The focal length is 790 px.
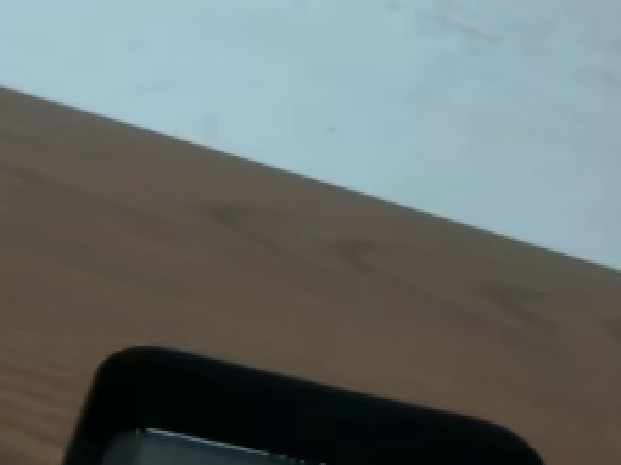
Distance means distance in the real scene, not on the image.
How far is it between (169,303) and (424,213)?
10.73 inches

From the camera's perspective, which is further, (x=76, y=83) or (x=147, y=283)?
(x=76, y=83)

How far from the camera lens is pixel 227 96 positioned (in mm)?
603

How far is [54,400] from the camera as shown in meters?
0.336

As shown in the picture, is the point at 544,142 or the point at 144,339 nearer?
the point at 144,339

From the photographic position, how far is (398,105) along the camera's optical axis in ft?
1.965

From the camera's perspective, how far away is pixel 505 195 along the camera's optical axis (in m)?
0.631

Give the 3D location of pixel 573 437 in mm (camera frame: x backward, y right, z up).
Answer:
(-420, 144, -112)

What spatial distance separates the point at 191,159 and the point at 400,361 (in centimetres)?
24.2

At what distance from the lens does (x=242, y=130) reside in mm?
615

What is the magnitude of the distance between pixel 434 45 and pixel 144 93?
0.709 feet

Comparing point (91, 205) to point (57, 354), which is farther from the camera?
point (91, 205)

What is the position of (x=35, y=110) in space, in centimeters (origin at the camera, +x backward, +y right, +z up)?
(-58.3, -19.6, 8.6)

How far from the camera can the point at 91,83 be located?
23.74 inches

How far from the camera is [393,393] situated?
1.342 feet

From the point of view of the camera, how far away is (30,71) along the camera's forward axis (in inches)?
23.68

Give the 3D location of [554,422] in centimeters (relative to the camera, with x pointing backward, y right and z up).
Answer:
(-42.6, 13.5, -10.5)

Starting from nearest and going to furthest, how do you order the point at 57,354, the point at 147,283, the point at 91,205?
the point at 57,354
the point at 147,283
the point at 91,205

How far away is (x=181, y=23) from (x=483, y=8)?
0.212 m

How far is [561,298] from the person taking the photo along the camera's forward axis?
1.863 ft

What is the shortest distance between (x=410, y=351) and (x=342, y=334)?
0.041 meters

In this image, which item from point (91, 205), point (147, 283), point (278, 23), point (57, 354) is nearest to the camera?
point (57, 354)

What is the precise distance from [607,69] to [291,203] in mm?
250
